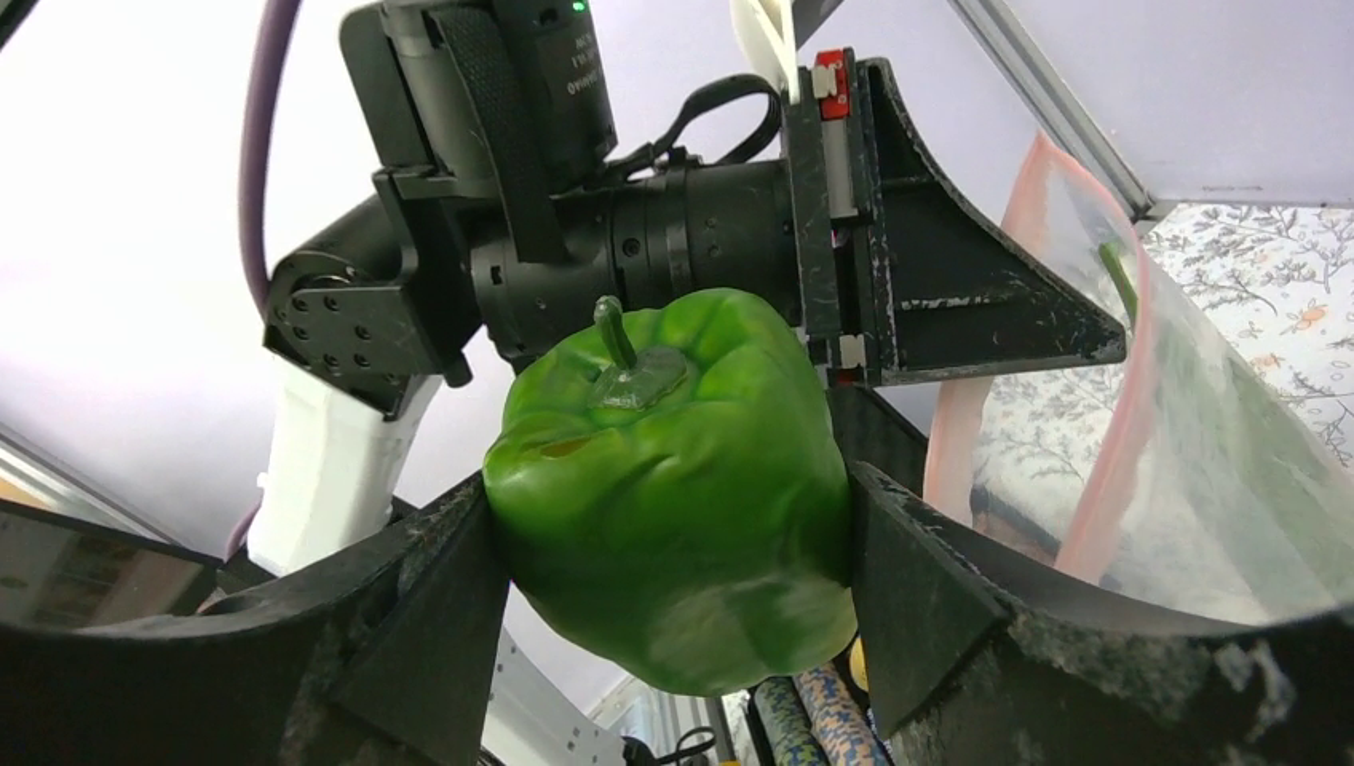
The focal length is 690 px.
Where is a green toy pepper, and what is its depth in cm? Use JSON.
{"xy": [665, 471], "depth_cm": 11.4}
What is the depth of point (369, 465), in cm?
30.8
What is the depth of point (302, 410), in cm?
28.9
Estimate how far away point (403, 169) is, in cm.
21.2
